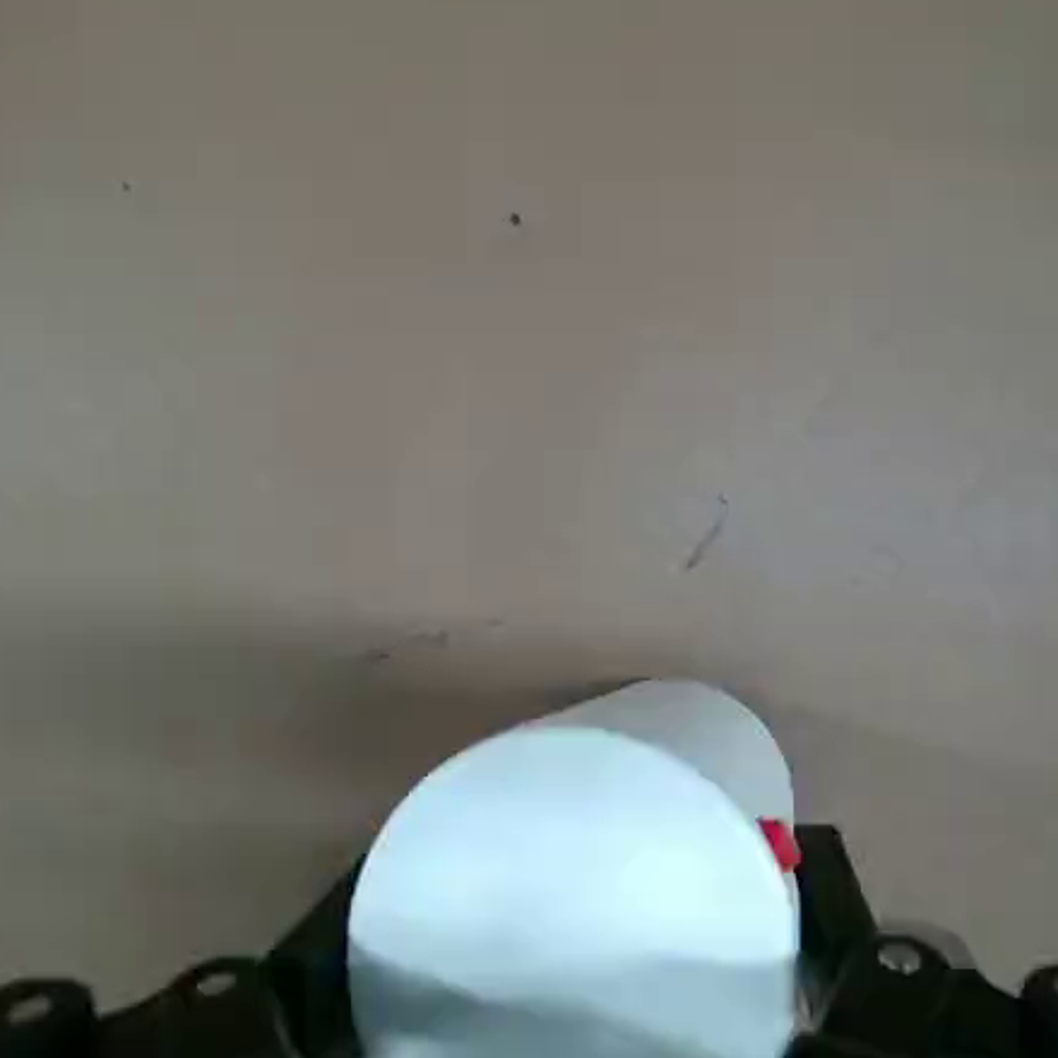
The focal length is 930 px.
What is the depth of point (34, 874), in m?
0.226
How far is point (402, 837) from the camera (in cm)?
11.6
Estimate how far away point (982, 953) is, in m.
0.229
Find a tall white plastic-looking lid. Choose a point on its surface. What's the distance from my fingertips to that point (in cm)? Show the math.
Where the fingertips would meet: pixel (611, 857), depth ≈ 15.6 cm
Tall white plastic-looking lid: pixel (575, 922), depth ≈ 11.2 cm
Ahead = object depth - fingertip depth = 11.2 - 15.6 = -4.4 cm
Right of the fingertips ≈ -0.2 cm
Down from the fingertips ≈ -0.7 cm
Total distance = √(ahead² + right² + down²) = √((-4.4)² + (-0.2)² + (-0.7)²) = 4.5 cm
